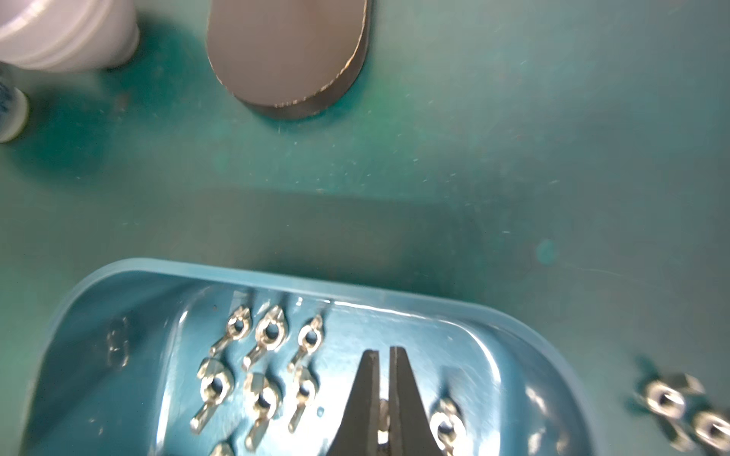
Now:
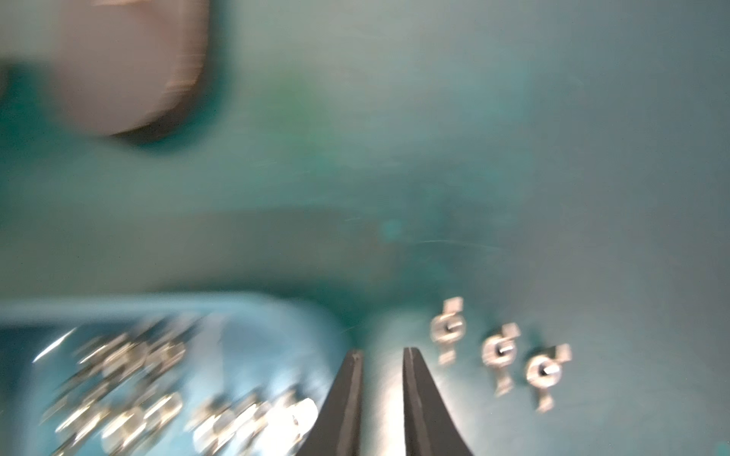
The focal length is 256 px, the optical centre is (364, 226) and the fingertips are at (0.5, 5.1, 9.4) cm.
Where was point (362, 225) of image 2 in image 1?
[516, 240]
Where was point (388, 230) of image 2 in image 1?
[544, 251]
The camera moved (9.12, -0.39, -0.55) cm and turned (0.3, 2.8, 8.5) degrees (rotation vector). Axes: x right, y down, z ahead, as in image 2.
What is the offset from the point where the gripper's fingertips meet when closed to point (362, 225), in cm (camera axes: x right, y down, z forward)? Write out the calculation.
In image 1: (516, 240)
Lens distortion: small
With the camera's turn undone = (516, 240) rotated by (-0.3, -2.8, -8.5) degrees = (500, 220)
Parallax in x = 500 - 362 = 138 px
Pixels from centre = 500 - 364 = 136 px
Depth = (focal length * move right - pixels from centre * move ahead) / parallax = (256 * 9.12 - 136 * (-0.55)) / 138 = (2334.72 - (-74.8)) / 138 = 2409.52 / 138 = 17.5 cm
Right of the camera = (x - centre x) * depth / focal length = (362 - 364) * 17.5 / 256 = -0.1 cm
Down from the camera = (y - centre y) * depth / focal length = (225 - 226) * 17.5 / 256 = -0.1 cm
From the fingertips = (right, down, depth) - fingertips = (-0.1, -0.1, 17.5) - (0.5, 5.1, 9.4) = (-0.6, -5.2, 8.1) cm
Between the fingers? no
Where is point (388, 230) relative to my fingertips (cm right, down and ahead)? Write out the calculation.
In image 1: (544, 251)
Lens distortion: small
With the camera's turn undone = (544, 251) rotated by (-0.3, -2.8, -8.5) degrees = (528, 226)
Parallax in x = 528 - 388 = 140 px
Pixels from centre = 528 - 364 = 164 px
Depth = (focal length * move right - pixels from centre * move ahead) / parallax = (256 * 9.12 - 164 * (-0.55)) / 140 = (2334.72 - (-90.2)) / 140 = 2424.92 / 140 = 17.3 cm
Right of the camera = (x - centre x) * depth / focal length = (388 - 364) * 17.3 / 256 = 1.6 cm
Down from the camera = (y - centre y) * depth / focal length = (230 - 226) * 17.3 / 256 = 0.3 cm
From the fingertips = (right, down, depth) - fingertips = (1.6, 0.3, 17.3) - (0.5, 5.1, 9.4) = (1.1, -4.8, 7.9) cm
Between the fingers? no
